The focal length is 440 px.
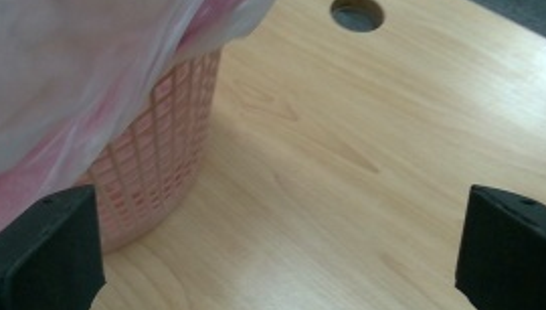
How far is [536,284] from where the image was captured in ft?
0.258

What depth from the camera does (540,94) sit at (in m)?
0.380

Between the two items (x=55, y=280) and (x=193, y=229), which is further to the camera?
(x=193, y=229)

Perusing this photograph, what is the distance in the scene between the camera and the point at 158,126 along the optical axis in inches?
8.32

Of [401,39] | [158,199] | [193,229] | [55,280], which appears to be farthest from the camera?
[401,39]

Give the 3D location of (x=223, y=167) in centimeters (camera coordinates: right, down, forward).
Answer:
(-3.6, 0.9, 31.5)

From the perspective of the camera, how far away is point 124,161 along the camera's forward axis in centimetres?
20.8

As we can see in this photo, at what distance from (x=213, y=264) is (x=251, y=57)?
180 millimetres

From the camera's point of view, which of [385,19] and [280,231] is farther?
[385,19]

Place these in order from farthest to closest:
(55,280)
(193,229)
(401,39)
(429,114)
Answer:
(401,39) → (429,114) → (193,229) → (55,280)

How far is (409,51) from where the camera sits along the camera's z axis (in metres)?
0.392

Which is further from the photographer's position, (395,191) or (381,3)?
(381,3)

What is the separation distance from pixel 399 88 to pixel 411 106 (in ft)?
0.063

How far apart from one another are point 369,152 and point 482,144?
0.089 meters

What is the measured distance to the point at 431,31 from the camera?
0.408 metres

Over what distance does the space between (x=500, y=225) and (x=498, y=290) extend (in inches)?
0.51

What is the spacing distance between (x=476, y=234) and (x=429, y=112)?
282 mm

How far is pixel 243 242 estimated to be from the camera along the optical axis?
28.7 centimetres

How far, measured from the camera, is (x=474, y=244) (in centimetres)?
9.5

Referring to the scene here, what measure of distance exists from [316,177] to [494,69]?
19.3 cm

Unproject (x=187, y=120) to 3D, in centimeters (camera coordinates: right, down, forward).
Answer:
(-4.5, -1.8, 23.0)

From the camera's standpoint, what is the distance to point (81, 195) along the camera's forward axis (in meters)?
0.087

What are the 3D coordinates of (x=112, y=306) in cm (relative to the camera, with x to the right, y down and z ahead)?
(-9.8, 9.3, 25.7)
